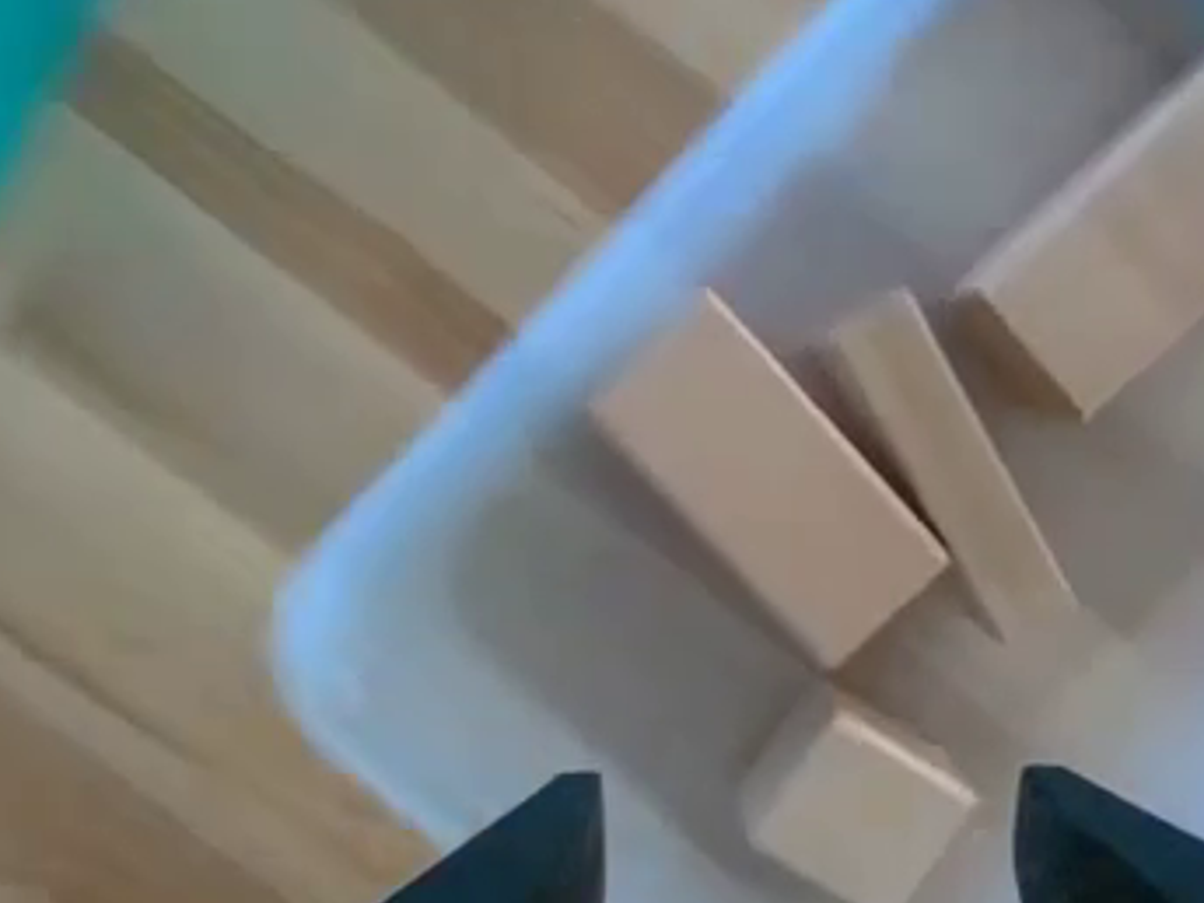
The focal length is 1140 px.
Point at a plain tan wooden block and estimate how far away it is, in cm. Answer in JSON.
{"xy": [712, 421], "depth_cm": 18.7}
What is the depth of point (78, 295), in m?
0.210
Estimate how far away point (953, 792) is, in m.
0.204
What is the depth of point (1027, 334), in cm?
18.6
